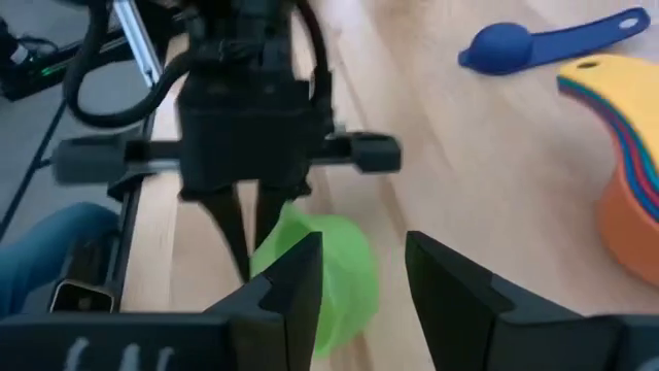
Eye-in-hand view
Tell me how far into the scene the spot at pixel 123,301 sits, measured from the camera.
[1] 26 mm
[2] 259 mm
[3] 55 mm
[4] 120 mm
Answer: 2
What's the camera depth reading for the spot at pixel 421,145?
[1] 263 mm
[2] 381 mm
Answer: 1
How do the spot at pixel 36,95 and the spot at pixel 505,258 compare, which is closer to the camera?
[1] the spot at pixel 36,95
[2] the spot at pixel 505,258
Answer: 2
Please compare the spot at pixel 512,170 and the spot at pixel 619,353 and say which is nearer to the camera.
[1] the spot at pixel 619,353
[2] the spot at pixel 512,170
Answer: 1
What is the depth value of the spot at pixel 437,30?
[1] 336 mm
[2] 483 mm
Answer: 1
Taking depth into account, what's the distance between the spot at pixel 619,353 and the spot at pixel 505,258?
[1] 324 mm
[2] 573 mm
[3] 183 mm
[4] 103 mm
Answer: 3
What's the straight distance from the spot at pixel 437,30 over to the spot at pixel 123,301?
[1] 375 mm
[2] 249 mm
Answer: 1
